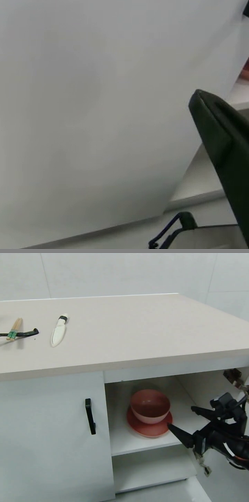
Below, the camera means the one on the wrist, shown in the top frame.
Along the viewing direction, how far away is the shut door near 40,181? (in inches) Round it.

15

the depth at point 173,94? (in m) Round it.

0.36

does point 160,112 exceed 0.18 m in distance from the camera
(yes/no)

yes

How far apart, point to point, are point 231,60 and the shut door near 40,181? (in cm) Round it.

27

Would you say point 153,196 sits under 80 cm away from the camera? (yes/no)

yes

